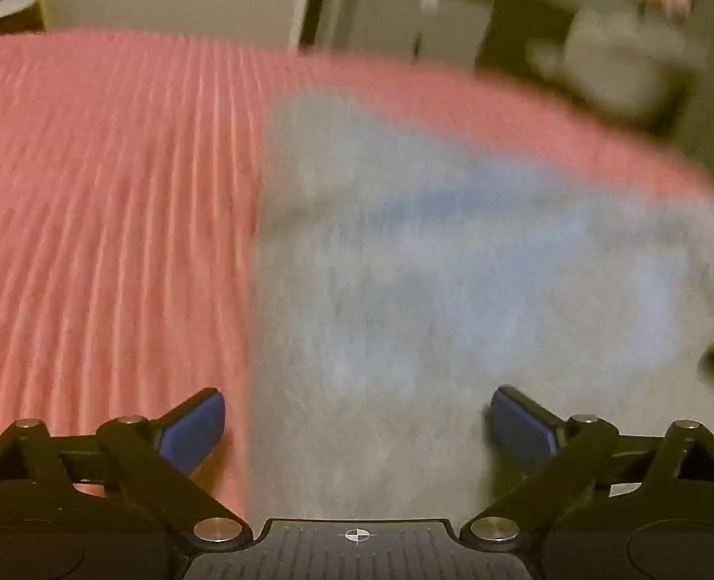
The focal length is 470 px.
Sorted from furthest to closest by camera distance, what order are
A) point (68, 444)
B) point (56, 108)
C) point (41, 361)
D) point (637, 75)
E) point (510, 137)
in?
point (637, 75) → point (510, 137) → point (56, 108) → point (41, 361) → point (68, 444)

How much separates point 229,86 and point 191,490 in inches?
14.55

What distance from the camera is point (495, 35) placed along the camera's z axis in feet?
4.01

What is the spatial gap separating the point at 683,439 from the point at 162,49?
0.49 metres

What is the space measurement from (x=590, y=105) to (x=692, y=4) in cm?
67.0

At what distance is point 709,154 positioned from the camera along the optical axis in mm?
1141

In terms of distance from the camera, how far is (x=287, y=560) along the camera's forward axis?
5.6 centimetres

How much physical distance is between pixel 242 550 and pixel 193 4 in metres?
1.74

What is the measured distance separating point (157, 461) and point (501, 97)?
21.46 inches

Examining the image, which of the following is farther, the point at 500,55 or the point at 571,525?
the point at 500,55

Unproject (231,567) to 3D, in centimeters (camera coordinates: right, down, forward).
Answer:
(-1.7, 3.8, 5.4)

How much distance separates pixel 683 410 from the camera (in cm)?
17.3

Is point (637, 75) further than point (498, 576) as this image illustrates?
Yes

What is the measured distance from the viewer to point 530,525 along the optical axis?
6.3 centimetres

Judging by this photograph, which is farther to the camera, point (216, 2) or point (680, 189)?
point (216, 2)

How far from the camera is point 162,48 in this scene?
0.39 meters

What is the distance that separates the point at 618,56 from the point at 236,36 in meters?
1.26

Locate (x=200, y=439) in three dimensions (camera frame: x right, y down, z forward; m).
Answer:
(-0.042, 0.041, 0.117)

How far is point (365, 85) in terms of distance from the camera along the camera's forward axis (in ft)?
1.45

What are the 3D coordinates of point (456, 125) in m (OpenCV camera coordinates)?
(0.097, -0.160, 0.427)

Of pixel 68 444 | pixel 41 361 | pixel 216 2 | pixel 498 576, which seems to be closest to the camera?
pixel 498 576

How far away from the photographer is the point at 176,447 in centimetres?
10.3

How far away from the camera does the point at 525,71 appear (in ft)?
4.29
